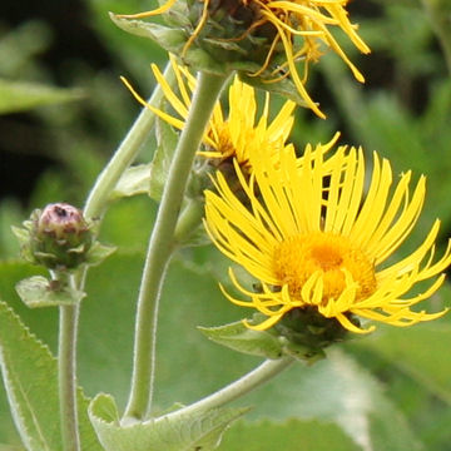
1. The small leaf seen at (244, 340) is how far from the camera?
52.7 centimeters
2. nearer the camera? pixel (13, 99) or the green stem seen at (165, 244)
the green stem seen at (165, 244)
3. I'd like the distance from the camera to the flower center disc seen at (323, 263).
54.1 centimeters
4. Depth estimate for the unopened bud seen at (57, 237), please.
53.4 centimeters
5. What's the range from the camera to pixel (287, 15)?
51.0 centimeters
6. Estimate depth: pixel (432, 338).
69.1 centimeters
